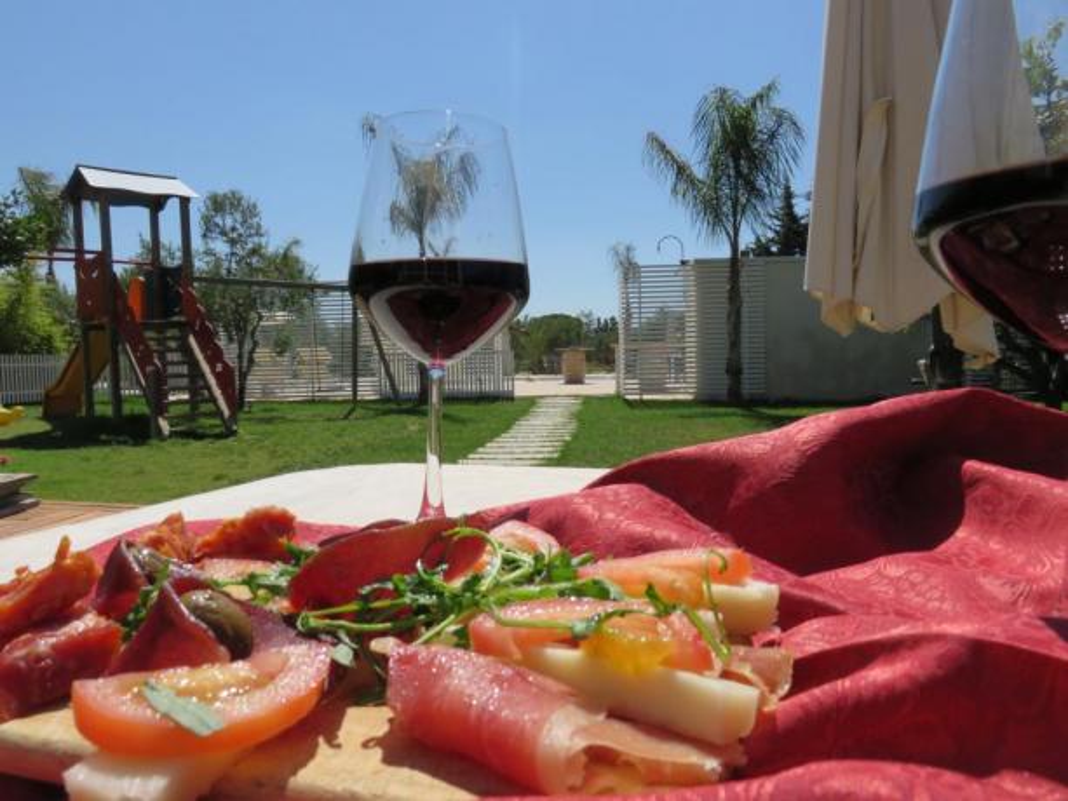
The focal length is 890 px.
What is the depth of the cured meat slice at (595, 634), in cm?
25.2
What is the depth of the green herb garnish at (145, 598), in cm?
30.4
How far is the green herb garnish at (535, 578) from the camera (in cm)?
28.9
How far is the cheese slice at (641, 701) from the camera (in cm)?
22.7
